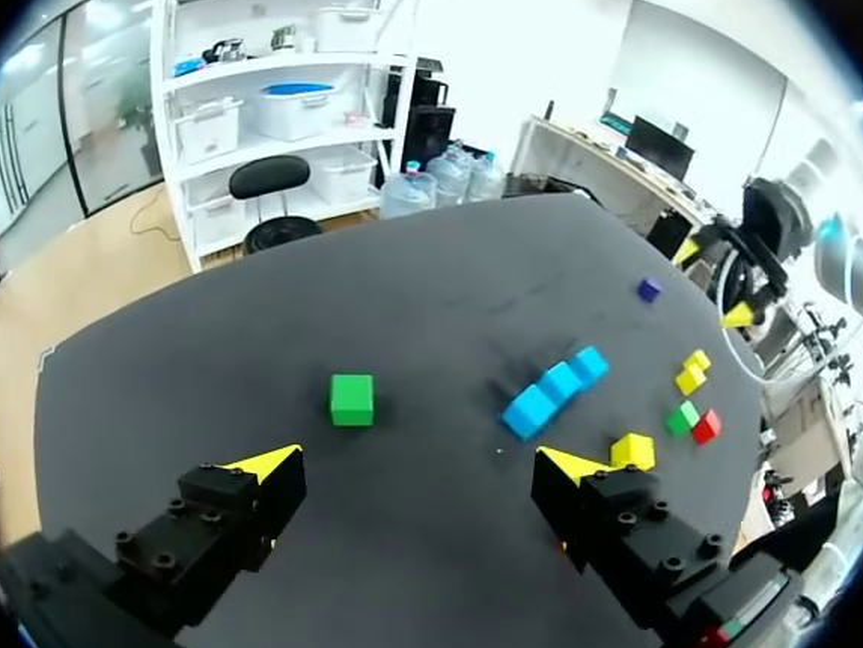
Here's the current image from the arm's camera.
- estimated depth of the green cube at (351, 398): 225 mm
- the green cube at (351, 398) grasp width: 33 mm
